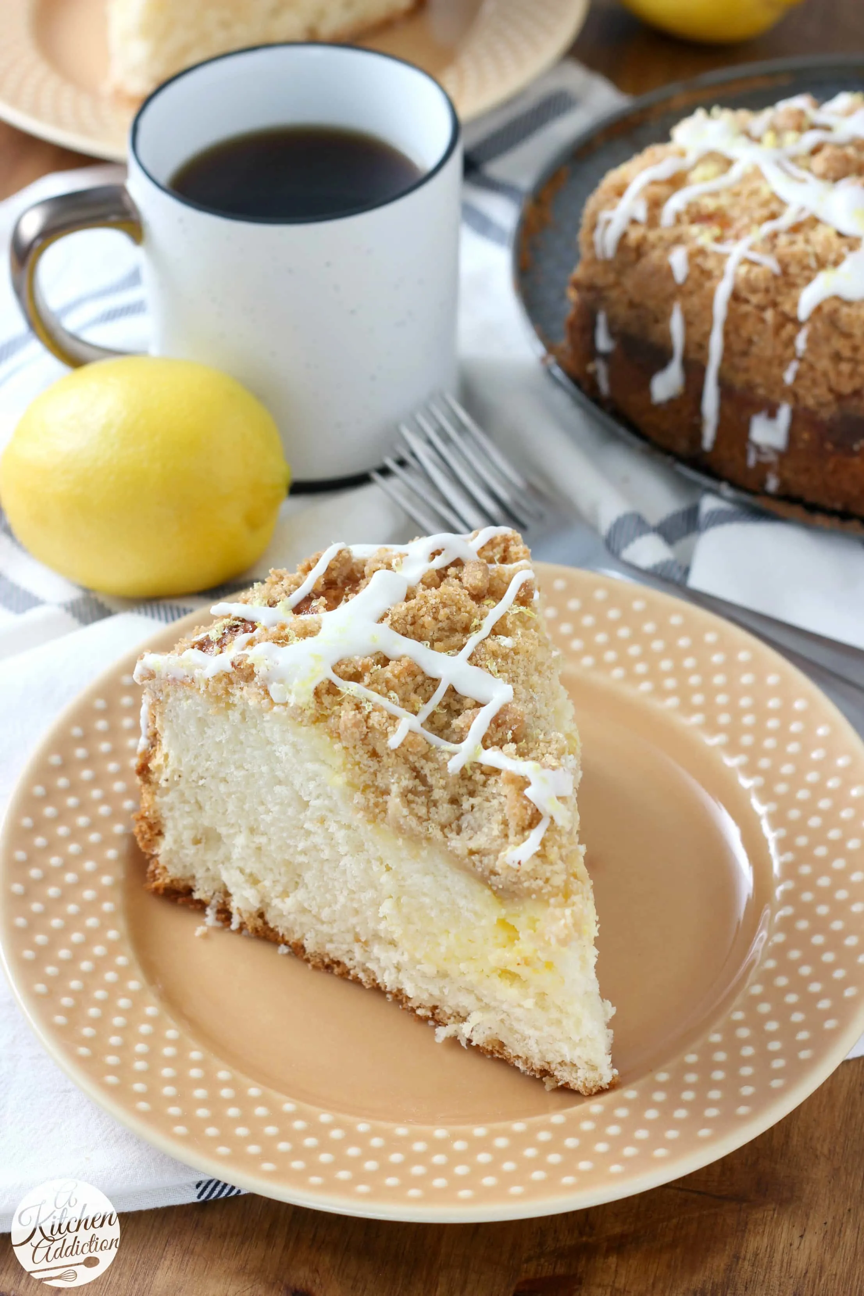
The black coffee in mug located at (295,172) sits 57.4 cm from the camera.
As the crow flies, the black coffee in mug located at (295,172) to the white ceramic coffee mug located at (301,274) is 5.3 cm.
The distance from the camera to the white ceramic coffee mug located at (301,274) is 53.5 cm.
